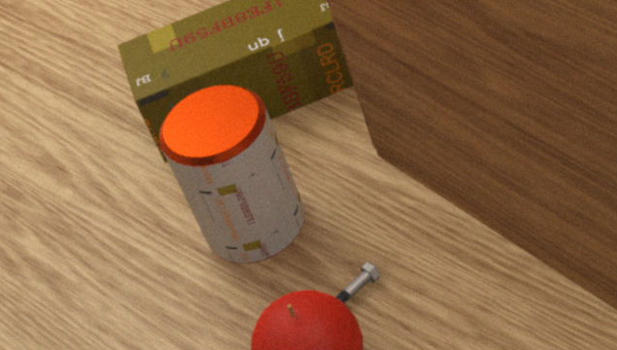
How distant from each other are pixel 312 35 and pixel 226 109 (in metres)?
0.133

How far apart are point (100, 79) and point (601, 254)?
1.619 ft

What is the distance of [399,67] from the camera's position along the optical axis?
2.792 feet

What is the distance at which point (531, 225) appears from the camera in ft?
2.781

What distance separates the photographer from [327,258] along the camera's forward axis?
92.1 cm

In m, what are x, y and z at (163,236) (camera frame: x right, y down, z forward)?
(-0.106, 0.045, 0.976)

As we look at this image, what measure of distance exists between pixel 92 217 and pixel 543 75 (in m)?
0.421

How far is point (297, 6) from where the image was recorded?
1.008 meters

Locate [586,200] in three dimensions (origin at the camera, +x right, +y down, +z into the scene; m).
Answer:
(0.162, 0.015, 0.769)

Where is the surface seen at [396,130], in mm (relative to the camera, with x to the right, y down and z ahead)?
(61, -31, 919)

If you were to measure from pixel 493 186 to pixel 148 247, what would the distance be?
0.267 m

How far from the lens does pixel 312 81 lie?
101.7 cm

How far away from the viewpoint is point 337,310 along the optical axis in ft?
2.677

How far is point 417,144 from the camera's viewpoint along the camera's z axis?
90.6 cm

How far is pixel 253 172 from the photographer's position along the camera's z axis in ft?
2.871

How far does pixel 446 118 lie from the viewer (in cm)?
84.5
